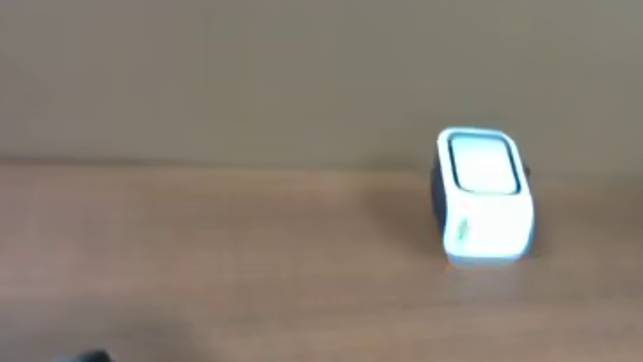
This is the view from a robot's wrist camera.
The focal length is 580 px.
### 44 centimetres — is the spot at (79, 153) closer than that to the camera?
no

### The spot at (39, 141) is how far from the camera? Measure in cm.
around 65.9 centimetres

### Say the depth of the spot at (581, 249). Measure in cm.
around 59.5 centimetres

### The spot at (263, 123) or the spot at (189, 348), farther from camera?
the spot at (263, 123)

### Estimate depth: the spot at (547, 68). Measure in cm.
around 63.9 centimetres

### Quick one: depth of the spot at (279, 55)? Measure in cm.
around 61.7 centimetres

